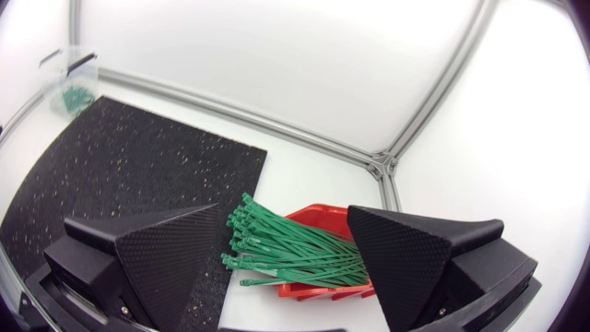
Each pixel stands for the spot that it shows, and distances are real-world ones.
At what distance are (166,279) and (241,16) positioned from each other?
545 millimetres

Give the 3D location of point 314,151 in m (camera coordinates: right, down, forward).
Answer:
(0.084, -0.012, 0.620)

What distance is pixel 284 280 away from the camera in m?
0.274

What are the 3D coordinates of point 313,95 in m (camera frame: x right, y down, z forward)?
(0.075, -0.165, 0.556)

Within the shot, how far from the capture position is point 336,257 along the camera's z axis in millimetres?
345

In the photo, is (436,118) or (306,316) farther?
(436,118)

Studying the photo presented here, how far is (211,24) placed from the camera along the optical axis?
0.449 meters

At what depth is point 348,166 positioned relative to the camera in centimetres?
62.3

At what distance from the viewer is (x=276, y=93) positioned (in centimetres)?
56.9

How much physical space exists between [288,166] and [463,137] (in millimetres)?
445

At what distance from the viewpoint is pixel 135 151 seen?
40.0 centimetres

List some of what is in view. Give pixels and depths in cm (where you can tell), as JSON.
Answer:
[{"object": "ties", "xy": [295, 248]}, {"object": "red box", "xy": [317, 214], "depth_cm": 33.7}]

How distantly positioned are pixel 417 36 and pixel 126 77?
0.903 m

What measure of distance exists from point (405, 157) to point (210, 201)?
1.793 ft

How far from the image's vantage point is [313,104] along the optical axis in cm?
57.5

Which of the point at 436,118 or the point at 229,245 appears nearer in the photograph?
the point at 229,245

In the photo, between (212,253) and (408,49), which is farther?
(408,49)

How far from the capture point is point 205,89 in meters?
0.587
